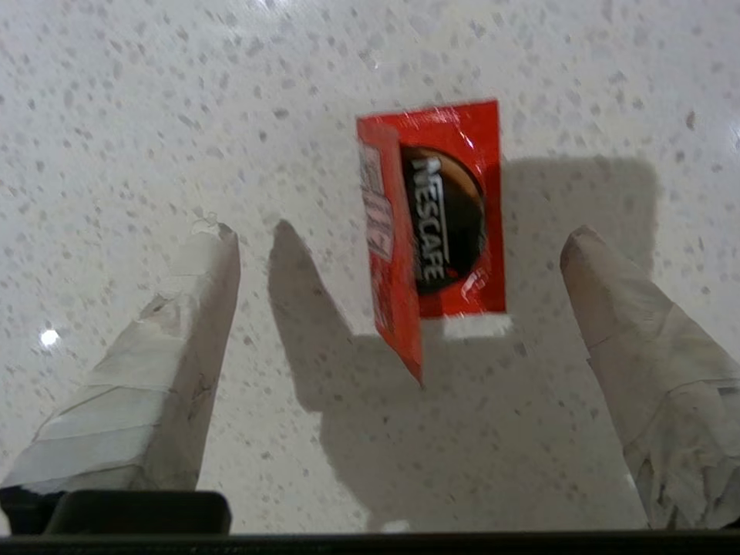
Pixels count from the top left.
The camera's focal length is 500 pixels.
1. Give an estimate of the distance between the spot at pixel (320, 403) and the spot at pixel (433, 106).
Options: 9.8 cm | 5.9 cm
9.8 cm
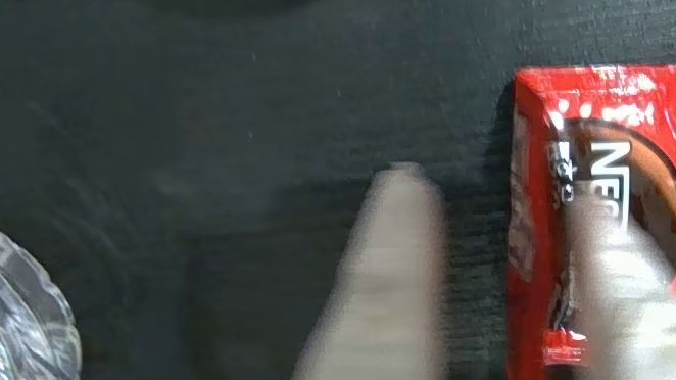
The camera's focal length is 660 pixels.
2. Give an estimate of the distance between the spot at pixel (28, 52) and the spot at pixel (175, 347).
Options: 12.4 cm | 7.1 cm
7.1 cm
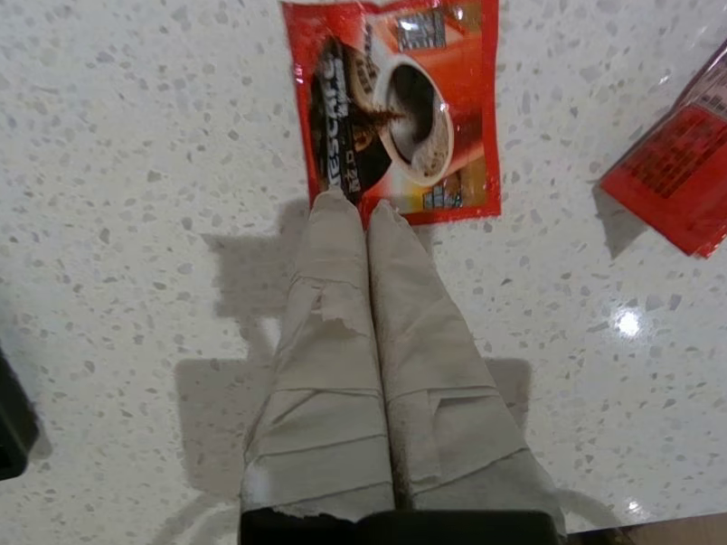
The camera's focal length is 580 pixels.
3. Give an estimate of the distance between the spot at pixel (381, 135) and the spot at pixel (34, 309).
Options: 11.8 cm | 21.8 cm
11.8 cm
